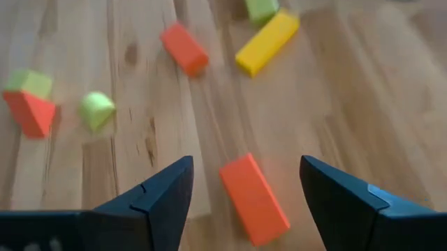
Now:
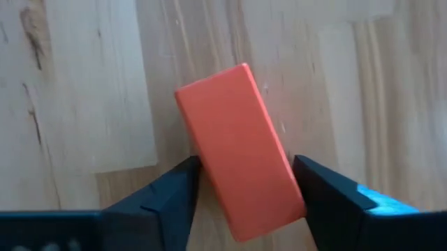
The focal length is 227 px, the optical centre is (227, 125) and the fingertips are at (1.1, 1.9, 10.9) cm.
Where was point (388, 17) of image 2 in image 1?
[332, 117]
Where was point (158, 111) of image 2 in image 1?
[210, 182]
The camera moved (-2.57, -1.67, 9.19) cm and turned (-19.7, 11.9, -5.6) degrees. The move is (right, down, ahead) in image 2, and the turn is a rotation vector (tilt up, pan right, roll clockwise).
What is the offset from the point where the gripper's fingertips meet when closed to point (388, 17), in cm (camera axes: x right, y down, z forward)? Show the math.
Same point in image 1: (332, 117)
Lens distortion: small
With the camera's turn undone = (332, 117) rotated by (19.7, -11.9, 5.6) degrees = (288, 46)
Parallax in x = 288 - 388 = -100 px
Pixels from centre = 288 - 227 = 61 px
Depth = (focal length * move right - pixels from centre * move ahead) / parallax = (227 * (-2.57) - 61 * 9.19) / (-100) = (-583.39 - 560.59) / (-100) = -1143.98 / (-100) = 11.4 cm
Right of the camera = (x - centre x) * depth / focal length = (388 - 227) * 11.4 / 227 = 8.1 cm
Down from the camera = (y - centre y) * depth / focal length = (17 - 125) * 11.4 / 227 = -5.4 cm
Offset = (right, down, depth) - fingertips = (8.1, -5.4, 11.4) - (1.1, 1.9, 10.9) = (7.0, -7.3, 0.5) cm
Would the fingertips close on that exact spot? no
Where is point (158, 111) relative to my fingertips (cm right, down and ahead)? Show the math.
Same point in image 1: (210, 182)
Lens distortion: small
With the camera's turn undone = (210, 182) rotated by (19.7, -11.9, 5.6) degrees = (160, 99)
Parallax in y = 99 - 111 = -12 px
Pixels from centre = 99 - 125 = -26 px
Depth = (focal length * move down - pixels from centre * move ahead) / parallax = (227 * (-1.67) - (-26) * 9.19) / (-12) = (-379.09 - (-238.94)) / (-12) = -140.15 / (-12) = 11.7 cm
Right of the camera = (x - centre x) * depth / focal length = (158 - 227) * 11.7 / 227 = -3.6 cm
Down from the camera = (y - centre y) * depth / focal length = (111 - 125) * 11.7 / 227 = -0.7 cm
Offset = (right, down, depth) - fingertips = (-3.6, -0.7, 11.7) - (1.1, 1.9, 10.9) = (-4.7, -2.6, 0.8) cm
Would the fingertips close on that exact spot? no
